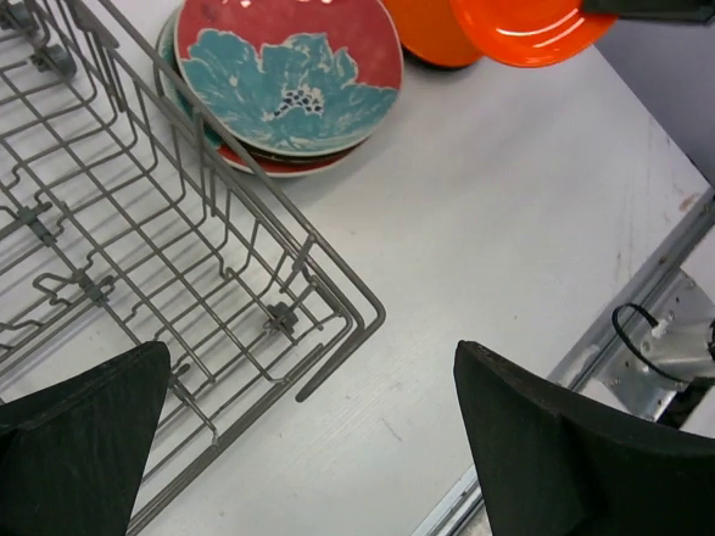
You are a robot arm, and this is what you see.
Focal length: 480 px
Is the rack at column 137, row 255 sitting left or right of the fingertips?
The rack at column 137, row 255 lies to the gripper's left.
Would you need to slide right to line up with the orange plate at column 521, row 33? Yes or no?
Yes
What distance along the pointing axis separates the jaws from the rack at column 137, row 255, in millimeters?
Along the gripper's pointing direction, the rack at column 137, row 255 lies ahead of the fingertips by 228 millimeters.
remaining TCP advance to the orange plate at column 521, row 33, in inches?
Ignoring sideways offset, the orange plate at column 521, row 33 is ahead of the fingertips along the gripper's axis by 11.1 inches.
